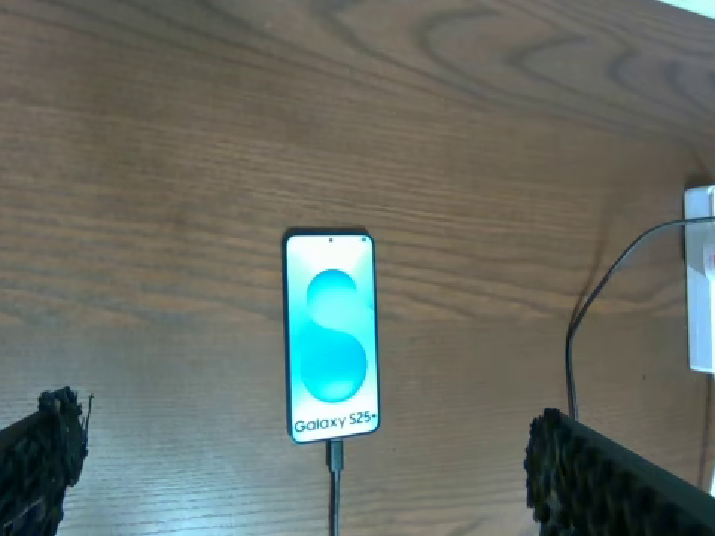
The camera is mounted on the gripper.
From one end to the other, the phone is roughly 15.9 centimetres.
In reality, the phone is 7.5 centimetres wide.
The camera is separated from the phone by 37.2 centimetres.
